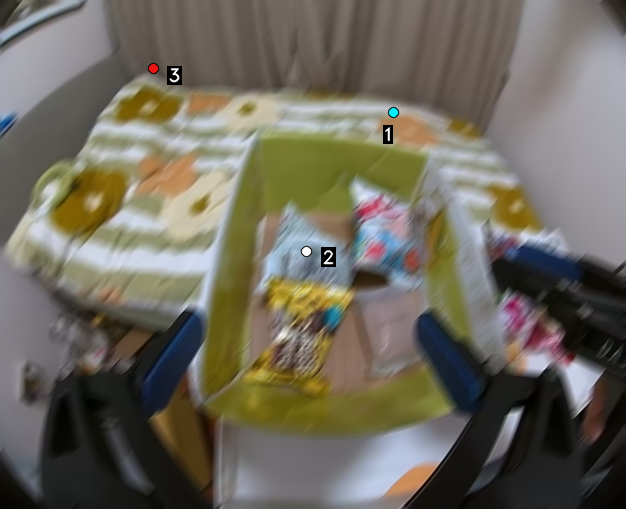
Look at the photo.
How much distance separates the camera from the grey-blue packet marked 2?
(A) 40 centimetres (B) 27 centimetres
B
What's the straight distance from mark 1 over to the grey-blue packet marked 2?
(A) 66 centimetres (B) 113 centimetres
B
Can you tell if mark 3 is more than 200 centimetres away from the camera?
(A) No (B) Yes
A
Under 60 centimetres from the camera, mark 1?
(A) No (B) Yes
A
